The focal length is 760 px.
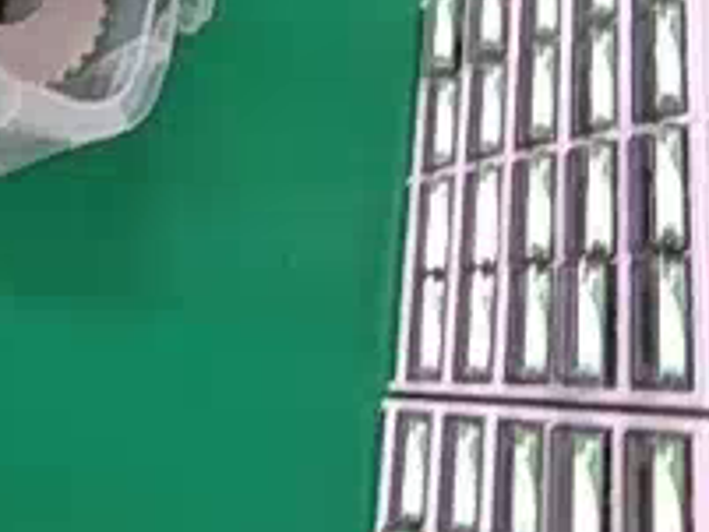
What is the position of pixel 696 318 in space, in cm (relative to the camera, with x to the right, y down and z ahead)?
(18.2, 2.8, 43.8)

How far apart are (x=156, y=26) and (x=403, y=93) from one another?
0.346 metres

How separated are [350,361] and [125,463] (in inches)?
7.39

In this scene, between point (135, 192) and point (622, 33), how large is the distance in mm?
327

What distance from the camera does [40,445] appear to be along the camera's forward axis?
0.388 m

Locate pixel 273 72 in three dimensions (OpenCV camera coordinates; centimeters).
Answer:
(-5.8, -13.7, 52.8)

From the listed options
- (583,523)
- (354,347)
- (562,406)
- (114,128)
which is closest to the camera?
(114,128)

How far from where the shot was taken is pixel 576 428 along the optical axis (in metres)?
0.461

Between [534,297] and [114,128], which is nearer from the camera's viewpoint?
[114,128]

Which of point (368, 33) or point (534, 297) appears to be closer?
point (534, 297)

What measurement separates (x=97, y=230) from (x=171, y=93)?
0.344 ft

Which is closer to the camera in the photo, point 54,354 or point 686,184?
point 54,354

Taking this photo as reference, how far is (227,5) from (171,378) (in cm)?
25.3

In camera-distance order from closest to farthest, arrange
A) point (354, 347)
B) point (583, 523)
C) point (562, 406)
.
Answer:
1. point (583, 523)
2. point (562, 406)
3. point (354, 347)

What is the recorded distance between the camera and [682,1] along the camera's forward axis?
0.482 meters

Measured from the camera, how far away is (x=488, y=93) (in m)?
0.572

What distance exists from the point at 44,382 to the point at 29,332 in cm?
2.8

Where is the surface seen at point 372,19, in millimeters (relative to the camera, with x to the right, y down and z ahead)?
(13, -198, 606)

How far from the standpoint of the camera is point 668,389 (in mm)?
437

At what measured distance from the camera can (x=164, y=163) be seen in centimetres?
45.7

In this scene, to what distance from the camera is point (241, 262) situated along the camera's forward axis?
19.46 inches

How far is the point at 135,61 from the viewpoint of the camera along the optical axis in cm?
29.2

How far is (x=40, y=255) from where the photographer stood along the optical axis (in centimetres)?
39.5
